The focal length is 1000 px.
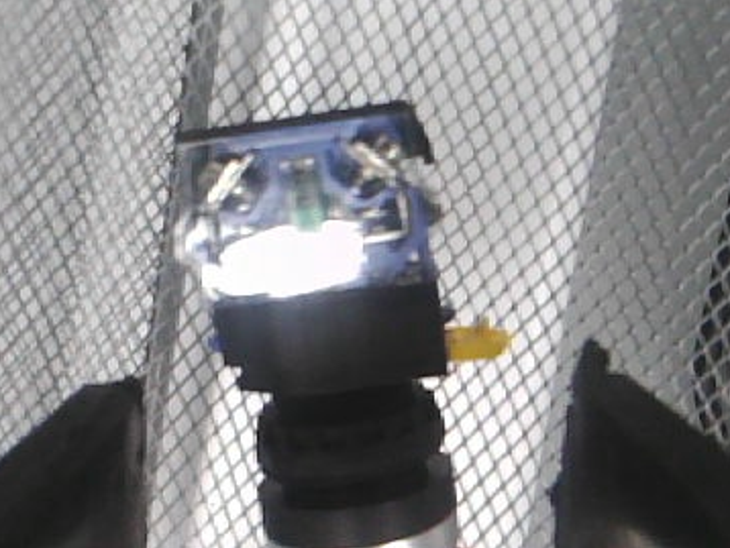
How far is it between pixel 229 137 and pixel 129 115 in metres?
0.125

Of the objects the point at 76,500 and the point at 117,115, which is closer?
the point at 76,500

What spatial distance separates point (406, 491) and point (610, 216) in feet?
0.440

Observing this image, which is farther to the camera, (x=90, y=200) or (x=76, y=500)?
(x=90, y=200)

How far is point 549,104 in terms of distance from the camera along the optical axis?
0.819 feet

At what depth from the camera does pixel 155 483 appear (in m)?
0.275

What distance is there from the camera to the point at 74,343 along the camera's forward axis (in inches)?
10.39

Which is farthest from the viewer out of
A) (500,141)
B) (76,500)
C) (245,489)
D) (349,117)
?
(245,489)

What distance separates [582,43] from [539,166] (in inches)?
1.26

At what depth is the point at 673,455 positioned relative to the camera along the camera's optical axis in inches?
3.63

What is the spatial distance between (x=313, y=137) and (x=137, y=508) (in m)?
0.054

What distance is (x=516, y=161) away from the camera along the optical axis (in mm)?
252

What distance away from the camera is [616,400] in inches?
4.11

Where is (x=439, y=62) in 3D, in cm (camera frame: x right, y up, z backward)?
(1.9, 5.4, -25.0)

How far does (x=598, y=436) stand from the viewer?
103 mm

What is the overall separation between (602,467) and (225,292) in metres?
0.061

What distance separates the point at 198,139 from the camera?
0.142m

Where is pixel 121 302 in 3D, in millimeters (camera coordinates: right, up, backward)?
(-64, -7, -264)

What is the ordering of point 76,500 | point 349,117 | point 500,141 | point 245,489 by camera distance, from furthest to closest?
point 245,489, point 500,141, point 349,117, point 76,500

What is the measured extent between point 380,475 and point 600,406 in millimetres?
47

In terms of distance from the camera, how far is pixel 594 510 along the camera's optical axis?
0.102 m

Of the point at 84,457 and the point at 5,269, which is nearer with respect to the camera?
the point at 84,457

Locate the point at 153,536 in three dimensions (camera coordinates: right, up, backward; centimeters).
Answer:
(-5.8, -7.1, -27.8)
